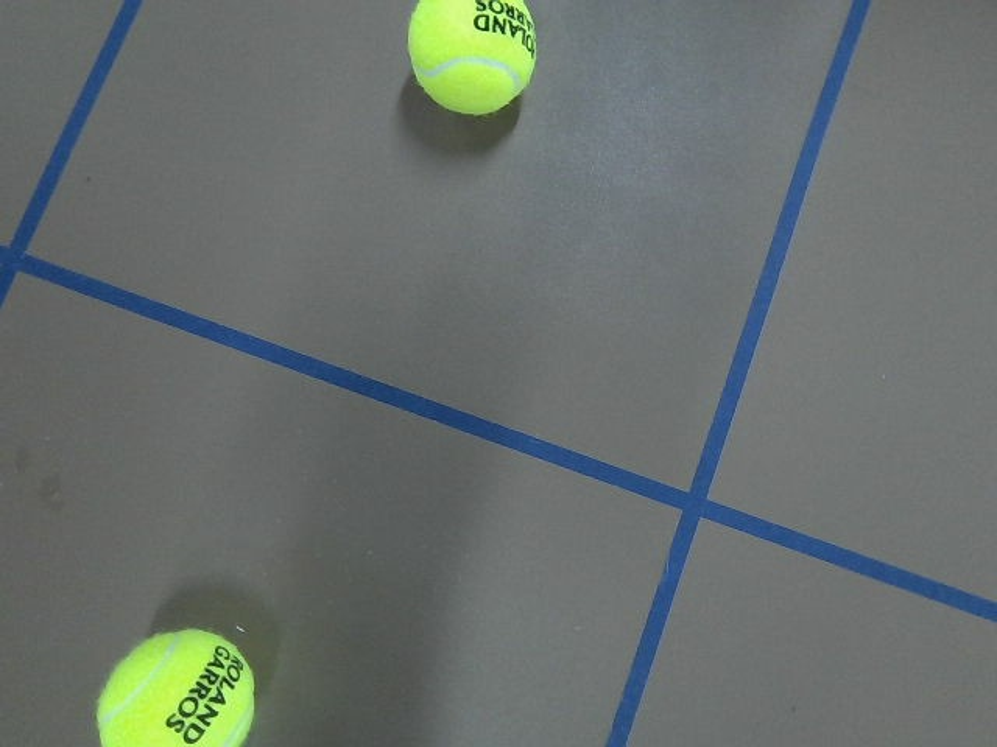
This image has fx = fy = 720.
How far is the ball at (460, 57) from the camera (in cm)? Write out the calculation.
Actual size ≈ 6.4 cm
Opposite edges: (410, 57), (535, 57)
Size in pixels = 535 − 410 = 125 px
Distance = focal length × actual size / size in pixels = 720 × 6.4 / 125 = 36.9 cm
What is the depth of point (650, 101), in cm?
41.6
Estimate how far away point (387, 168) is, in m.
0.41
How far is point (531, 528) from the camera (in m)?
0.39
